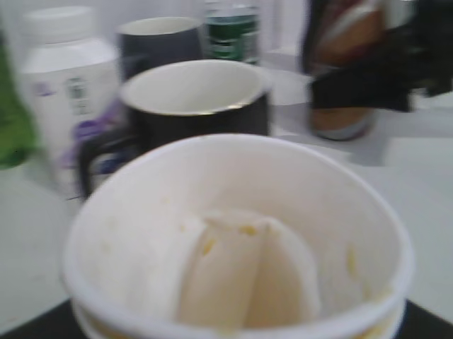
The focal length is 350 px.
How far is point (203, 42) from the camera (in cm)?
36.2
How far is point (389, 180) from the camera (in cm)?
24.0
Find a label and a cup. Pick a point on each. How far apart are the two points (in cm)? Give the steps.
Label: pixel (233, 34), depth ≈ 35.3 cm
Cup: pixel (158, 42), depth ≈ 30.8 cm
Gap in the image plane ≈ 7.1 cm
Depth gap = 35.3 - 30.8 = 4.5 cm
Straight-line distance = √(gap in the image plane² + depth gap²) = √(7.1² + 4.5²) = 8.4 cm
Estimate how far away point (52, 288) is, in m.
0.18
